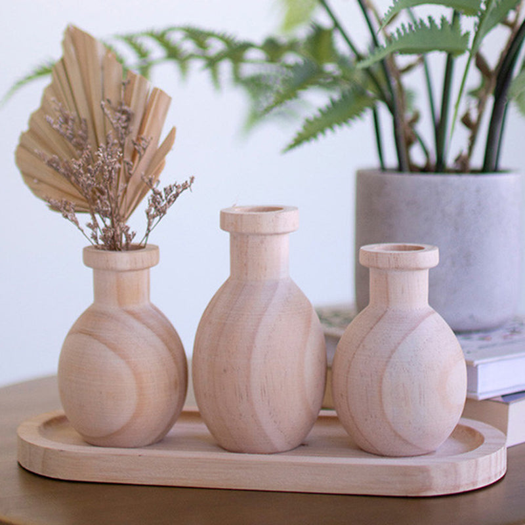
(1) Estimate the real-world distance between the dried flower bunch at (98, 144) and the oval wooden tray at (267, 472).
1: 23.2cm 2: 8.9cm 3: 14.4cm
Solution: 1: 23.2cm
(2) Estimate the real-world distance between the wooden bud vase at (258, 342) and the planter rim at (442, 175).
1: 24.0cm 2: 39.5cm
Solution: 1: 24.0cm
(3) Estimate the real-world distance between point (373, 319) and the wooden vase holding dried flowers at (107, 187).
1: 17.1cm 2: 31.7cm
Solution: 1: 17.1cm
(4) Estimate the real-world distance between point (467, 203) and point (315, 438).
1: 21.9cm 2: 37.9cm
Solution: 1: 21.9cm
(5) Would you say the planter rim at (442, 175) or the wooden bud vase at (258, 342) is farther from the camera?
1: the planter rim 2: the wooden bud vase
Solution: 1: the planter rim
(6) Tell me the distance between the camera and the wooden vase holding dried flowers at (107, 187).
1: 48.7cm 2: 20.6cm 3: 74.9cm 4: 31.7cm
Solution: 3: 74.9cm
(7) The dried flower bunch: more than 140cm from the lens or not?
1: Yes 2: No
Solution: 2: No
